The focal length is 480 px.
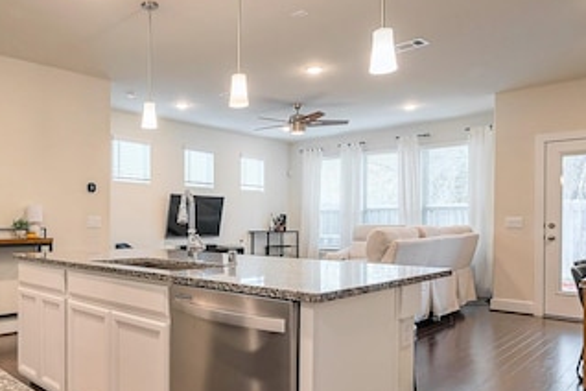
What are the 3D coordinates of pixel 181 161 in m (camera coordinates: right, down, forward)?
(-1.84, -0.54, 7.52)

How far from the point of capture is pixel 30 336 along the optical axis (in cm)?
276

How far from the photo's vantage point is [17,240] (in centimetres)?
396

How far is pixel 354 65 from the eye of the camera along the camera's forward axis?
5.15 metres

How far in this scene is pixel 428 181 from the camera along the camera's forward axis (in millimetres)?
8309

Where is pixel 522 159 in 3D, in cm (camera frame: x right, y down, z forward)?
(254, -39, 650)

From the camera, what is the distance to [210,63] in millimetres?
4756

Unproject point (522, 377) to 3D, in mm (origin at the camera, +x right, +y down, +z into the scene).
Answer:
(1550, 1313, 3861)

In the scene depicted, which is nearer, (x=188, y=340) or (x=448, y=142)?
(x=188, y=340)

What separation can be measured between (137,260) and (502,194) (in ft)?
17.0

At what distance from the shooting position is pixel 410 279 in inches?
80.4

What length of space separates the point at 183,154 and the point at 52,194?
3.24 metres

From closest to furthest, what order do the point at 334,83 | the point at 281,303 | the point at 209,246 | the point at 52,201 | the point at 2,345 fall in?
the point at 281,303 < the point at 2,345 < the point at 52,201 < the point at 334,83 < the point at 209,246

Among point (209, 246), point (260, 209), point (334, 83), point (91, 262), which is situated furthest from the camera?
point (260, 209)

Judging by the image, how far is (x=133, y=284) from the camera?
82.6 inches

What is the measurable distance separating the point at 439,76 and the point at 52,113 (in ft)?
13.5

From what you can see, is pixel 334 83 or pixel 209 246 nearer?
pixel 334 83

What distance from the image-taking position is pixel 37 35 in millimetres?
3688

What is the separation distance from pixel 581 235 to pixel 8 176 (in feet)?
20.2

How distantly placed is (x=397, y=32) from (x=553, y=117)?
289 cm

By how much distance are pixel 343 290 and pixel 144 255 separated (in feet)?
5.19

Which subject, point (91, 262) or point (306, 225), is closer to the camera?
point (91, 262)

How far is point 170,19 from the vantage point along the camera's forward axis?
3.64m
